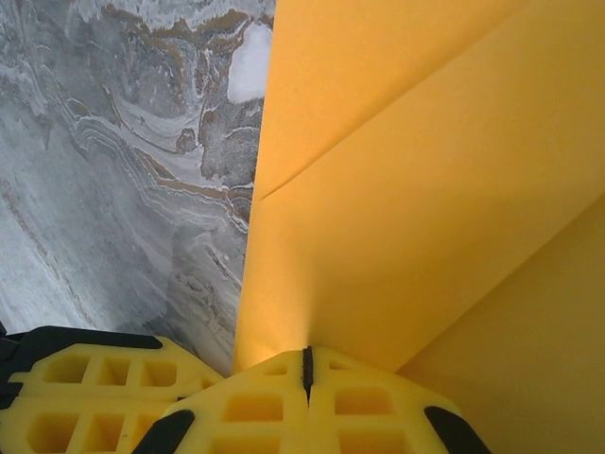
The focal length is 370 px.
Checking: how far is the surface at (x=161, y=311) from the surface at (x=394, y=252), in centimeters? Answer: 10.3
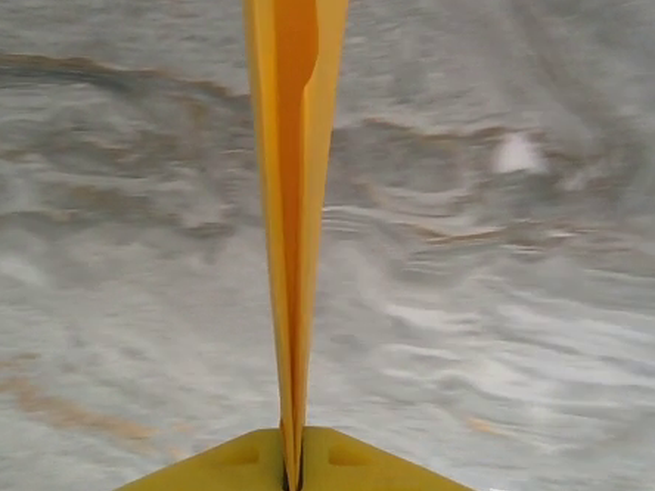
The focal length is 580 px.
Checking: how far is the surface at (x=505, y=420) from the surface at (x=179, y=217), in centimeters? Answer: 15.6
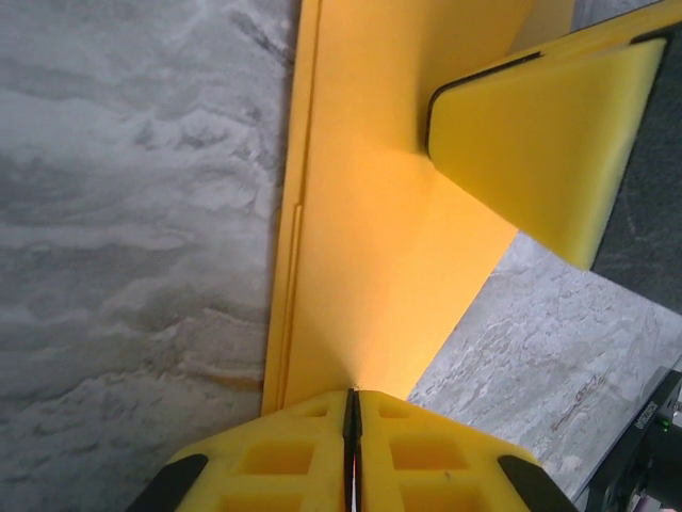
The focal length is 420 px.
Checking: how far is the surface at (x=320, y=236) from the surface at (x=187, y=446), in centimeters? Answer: 4.3
